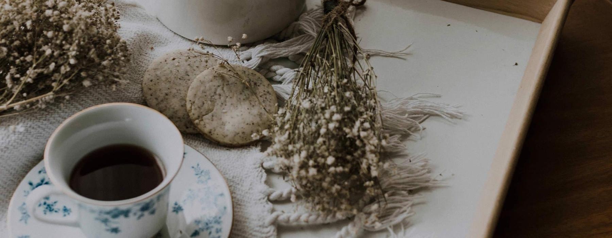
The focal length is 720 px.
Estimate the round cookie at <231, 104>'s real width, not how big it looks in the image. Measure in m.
0.064
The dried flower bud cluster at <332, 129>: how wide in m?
0.076
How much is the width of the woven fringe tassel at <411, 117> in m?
0.030
